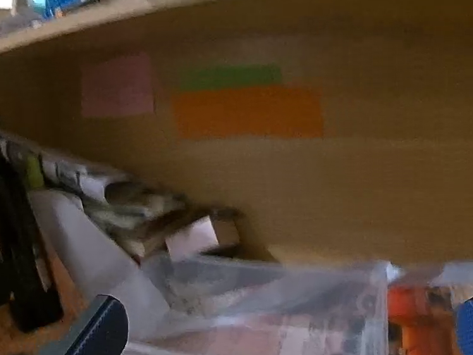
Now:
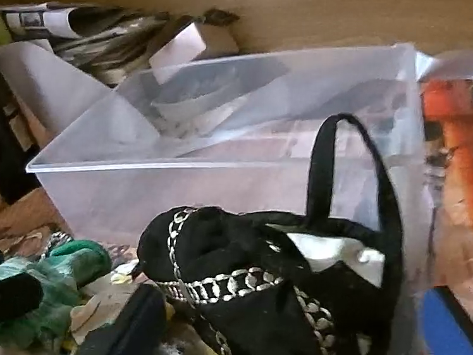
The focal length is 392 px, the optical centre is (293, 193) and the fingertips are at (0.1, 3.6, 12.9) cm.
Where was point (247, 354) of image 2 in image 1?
out of view
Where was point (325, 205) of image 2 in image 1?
out of view
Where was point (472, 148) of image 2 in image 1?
[423, 349]
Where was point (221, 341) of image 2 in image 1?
out of view
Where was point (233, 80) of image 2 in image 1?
[236, 273]
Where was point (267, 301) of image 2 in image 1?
out of view
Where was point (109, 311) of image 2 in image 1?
out of view
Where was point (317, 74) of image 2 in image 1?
[306, 278]
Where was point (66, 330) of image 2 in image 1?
out of view
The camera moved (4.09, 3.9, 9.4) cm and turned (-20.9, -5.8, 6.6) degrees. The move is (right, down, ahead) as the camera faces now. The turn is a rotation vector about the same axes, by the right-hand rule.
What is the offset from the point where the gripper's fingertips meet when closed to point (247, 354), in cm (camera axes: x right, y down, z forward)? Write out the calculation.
In image 1: out of view, so can't triangulate
Depth by eye ~ 10.9 cm
Right of the camera ~ -1.4 cm
Down from the camera ~ 4.8 cm
Offset = (right, down, depth) - fingertips = (-1.4, 4.8, 10.9) - (0.1, 3.6, 12.9) = (-1.5, 1.2, -2.0) cm
Would closing now pinch that exact spot? yes
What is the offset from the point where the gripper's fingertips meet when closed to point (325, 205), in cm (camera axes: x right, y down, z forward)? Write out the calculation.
In image 1: out of view, so can't triangulate
Depth by eye ~ 15.7 cm
Right of the camera = (x - centre x) * depth / focal length = (325 - 293) * 15.7 / 392 = 1.3 cm
Down from the camera = (y - centre y) * depth / focal length = (205 - 193) * 15.7 / 392 = 0.5 cm
Offset = (right, down, depth) - fingertips = (1.3, 0.5, 15.7) - (0.1, 3.6, 12.9) = (1.2, -3.1, 2.8) cm
Would closing now pinch that exact spot? no
